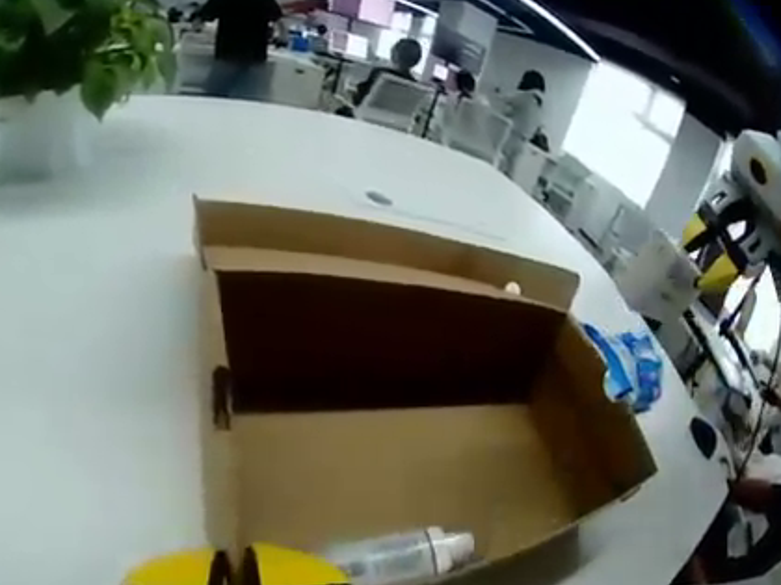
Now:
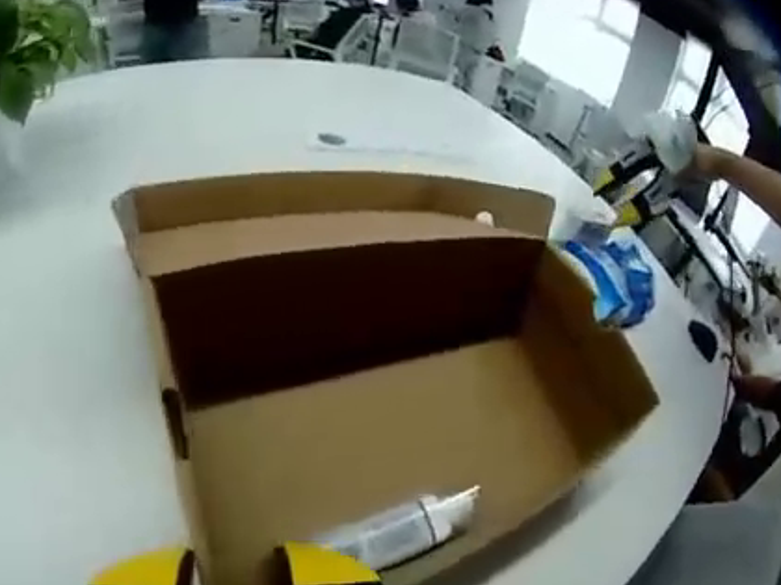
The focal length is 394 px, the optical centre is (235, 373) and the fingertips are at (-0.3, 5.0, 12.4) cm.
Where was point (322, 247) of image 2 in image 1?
[372, 279]
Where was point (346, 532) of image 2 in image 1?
[353, 550]
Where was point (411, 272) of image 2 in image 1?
[445, 320]
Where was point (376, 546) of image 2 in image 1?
[381, 569]
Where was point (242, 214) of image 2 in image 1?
[293, 247]
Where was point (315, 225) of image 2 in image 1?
[363, 266]
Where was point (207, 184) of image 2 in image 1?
[267, 210]
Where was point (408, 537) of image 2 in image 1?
[412, 565]
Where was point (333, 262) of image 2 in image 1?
[380, 297]
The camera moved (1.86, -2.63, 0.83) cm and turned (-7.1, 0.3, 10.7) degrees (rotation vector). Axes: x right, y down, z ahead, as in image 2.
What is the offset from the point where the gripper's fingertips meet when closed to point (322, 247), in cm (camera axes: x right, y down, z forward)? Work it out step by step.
Same point in image 1: (372, 279)
Lens distortion: small
With the camera's turn undone = (372, 279) rotated by (7.1, -0.3, -10.7) degrees = (350, 201)
Parallax in y = 201 - 247 = -46 px
Pixels from centre = 201 - 373 = -172 px
Depth = (focal length · move down - pixels from centre · move ahead) / parallax = (394 · (-2.63) - (-172) · 0.83) / (-46) = (-1036.22 - (-142.76)) / (-46) = -893.46 / (-46) = 19.4 cm
Right of the camera ≈ 4.5 cm
Down from the camera ≈ -6.6 cm
Offset = (right, down, depth) - fingertips = (4.5, -6.6, 19.4) - (-0.3, 5.0, 12.4) = (4.8, -11.6, 7.0) cm
Would closing now pinch that exact spot? no
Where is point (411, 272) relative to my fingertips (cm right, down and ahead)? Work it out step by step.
Same point in image 1: (445, 320)
Lens distortion: large, but it mostly cancels out here
With the camera's turn undone = (445, 320) rotated by (7.1, -0.3, -10.7) degrees = (430, 230)
Parallax in y = 230 - 272 = -42 px
Pixels from centre = 230 - 373 = -143 px
Depth = (focal length · move down - pixels from centre · move ahead) / parallax = (394 · (-2.63) - (-143) · 0.83) / (-42) = (-1036.22 - (-118.69)) / (-42) = -917.53 / (-42) = 21.8 cm
Right of the camera ≈ 10.8 cm
Down from the camera ≈ -6.2 cm
Offset = (right, down, depth) - fingertips = (10.8, -6.2, 21.8) - (-0.3, 5.0, 12.4) = (11.1, -11.2, 9.4) cm
Would closing now pinch that exact spot? no
